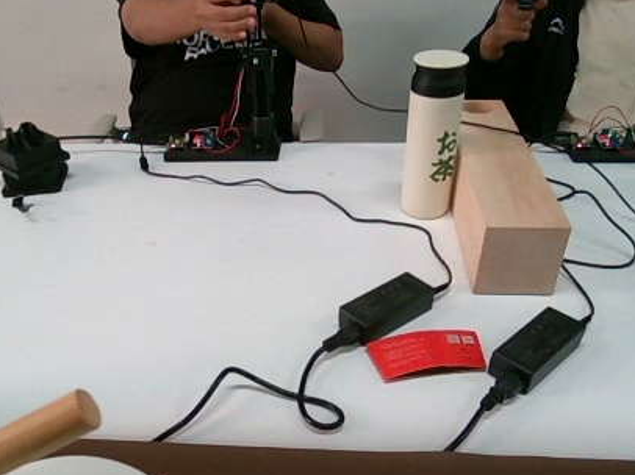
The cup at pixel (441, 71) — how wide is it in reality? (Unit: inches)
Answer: 2.5 in
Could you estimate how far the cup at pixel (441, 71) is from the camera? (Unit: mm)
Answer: 736 mm
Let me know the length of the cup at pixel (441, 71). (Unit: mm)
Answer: 216 mm
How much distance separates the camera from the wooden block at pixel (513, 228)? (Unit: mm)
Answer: 664 mm
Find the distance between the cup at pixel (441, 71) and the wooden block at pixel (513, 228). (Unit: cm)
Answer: 22.5 cm
